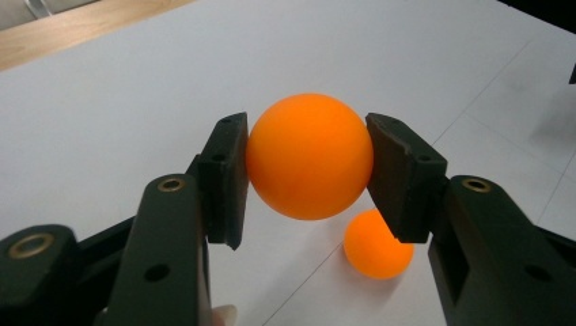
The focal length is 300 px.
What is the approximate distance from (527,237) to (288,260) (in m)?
0.142

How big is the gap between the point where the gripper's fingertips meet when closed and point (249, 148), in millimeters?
19

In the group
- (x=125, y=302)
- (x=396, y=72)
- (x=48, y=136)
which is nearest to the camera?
(x=125, y=302)

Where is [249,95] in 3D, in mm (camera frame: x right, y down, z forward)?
(-35, -61, 264)

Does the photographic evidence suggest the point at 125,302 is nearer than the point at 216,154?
Yes

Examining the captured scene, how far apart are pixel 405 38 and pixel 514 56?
0.421ft

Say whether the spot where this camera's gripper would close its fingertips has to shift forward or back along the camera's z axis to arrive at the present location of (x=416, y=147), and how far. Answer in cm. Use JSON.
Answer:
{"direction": "back", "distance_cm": 2.3}

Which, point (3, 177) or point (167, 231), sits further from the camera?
point (3, 177)

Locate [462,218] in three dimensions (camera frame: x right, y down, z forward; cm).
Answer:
(4.0, 1.3, 6.8)

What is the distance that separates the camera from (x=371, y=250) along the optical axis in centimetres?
16.0

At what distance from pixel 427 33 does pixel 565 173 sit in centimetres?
20.8

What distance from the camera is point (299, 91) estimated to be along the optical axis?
273mm

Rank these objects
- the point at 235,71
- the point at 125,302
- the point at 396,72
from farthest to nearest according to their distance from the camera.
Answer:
1. the point at 396,72
2. the point at 235,71
3. the point at 125,302

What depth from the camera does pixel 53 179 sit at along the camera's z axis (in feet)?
0.657

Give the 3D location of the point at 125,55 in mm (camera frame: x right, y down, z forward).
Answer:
(-156, -104, 281)

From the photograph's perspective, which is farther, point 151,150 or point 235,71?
point 235,71

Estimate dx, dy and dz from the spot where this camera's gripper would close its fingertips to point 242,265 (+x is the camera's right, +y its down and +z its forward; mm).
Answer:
(-33, 67, 72)

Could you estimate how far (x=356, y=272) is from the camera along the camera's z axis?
7.29 inches

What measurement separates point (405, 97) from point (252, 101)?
0.485 ft

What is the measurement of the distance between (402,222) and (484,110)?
262 mm

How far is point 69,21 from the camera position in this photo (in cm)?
33.9

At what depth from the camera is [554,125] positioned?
281 millimetres

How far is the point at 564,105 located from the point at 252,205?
0.333m

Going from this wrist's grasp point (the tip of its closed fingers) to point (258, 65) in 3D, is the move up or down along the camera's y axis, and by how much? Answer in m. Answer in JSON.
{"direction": "up", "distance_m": 0.091}

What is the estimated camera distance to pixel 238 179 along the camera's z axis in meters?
0.089

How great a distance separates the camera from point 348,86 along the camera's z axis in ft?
0.934

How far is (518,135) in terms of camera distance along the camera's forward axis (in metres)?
0.270
